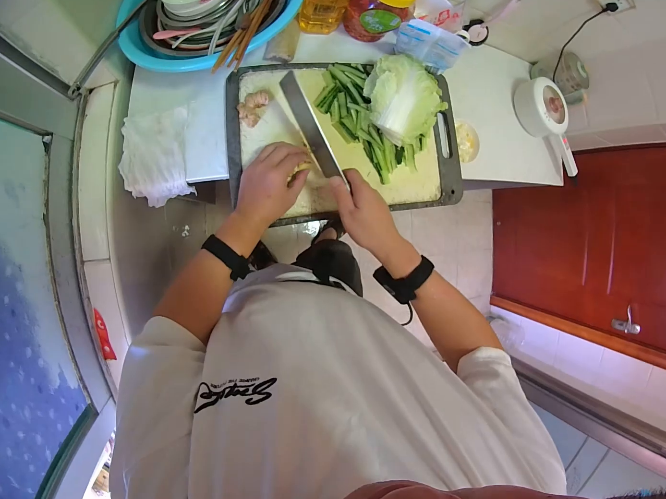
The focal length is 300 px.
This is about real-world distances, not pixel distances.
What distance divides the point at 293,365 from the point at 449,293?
0.23 m

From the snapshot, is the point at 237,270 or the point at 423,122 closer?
the point at 237,270

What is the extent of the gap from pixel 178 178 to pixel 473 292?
154.6 cm

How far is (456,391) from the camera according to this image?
25.6 cm

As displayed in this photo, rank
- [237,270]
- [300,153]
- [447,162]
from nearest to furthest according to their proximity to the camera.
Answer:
[237,270]
[300,153]
[447,162]

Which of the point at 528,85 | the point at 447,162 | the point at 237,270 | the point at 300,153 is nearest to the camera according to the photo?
the point at 237,270

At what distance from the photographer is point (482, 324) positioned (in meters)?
0.36

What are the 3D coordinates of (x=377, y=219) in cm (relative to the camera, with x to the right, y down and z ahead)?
(5.8, -3.9, 38.4)

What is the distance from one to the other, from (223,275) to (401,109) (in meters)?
0.36

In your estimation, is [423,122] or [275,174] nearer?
[275,174]

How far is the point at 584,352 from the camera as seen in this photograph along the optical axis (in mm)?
887

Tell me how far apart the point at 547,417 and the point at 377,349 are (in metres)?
1.18

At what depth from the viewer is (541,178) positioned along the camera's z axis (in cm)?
75.5

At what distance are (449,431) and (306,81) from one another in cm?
52.1

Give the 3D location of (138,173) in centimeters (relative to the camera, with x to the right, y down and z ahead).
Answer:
(-32.1, -12.1, 39.3)

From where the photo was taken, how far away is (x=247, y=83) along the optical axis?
41.6 cm

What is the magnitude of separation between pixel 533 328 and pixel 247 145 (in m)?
1.52

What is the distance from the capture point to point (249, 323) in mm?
337

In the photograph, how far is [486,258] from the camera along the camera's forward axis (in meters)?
1.47

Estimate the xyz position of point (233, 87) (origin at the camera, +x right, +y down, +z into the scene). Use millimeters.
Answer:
(-169, -261, 410)

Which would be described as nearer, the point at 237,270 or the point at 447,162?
the point at 237,270

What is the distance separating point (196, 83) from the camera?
401mm

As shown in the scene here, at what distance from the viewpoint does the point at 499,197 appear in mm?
1446
